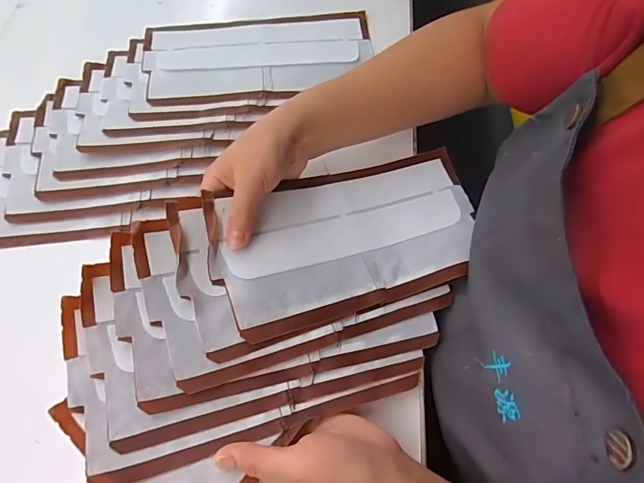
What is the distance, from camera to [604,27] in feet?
0.738

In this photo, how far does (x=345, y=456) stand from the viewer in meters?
0.247

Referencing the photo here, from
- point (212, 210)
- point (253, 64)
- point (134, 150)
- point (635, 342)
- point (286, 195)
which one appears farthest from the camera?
point (253, 64)

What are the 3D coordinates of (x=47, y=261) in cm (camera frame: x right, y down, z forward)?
(-23.8, 1.8, 36.6)

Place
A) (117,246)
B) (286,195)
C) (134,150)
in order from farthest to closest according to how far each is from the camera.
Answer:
(134,150) > (286,195) > (117,246)

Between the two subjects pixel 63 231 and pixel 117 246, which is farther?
pixel 63 231

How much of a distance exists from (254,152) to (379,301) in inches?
6.00

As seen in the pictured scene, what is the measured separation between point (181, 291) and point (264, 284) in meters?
0.060

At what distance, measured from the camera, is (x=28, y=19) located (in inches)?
19.26

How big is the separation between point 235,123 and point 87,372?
0.256 metres

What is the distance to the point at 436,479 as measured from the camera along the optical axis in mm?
273

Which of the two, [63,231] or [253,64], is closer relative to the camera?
[63,231]

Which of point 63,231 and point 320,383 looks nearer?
point 320,383

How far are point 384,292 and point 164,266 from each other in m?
0.171

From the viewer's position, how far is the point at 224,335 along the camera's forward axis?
0.299 metres

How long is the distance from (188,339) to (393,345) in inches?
6.12

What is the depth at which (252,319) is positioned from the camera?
1.003 ft

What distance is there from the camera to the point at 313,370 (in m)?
0.308

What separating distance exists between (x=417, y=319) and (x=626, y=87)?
0.688 feet

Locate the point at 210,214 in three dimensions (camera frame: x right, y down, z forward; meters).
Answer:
(-0.086, -0.021, 0.327)

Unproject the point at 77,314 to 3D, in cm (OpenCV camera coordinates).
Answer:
(-16.5, 4.9, 28.6)

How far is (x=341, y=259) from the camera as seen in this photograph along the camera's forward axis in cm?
35.0

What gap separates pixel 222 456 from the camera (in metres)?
0.251
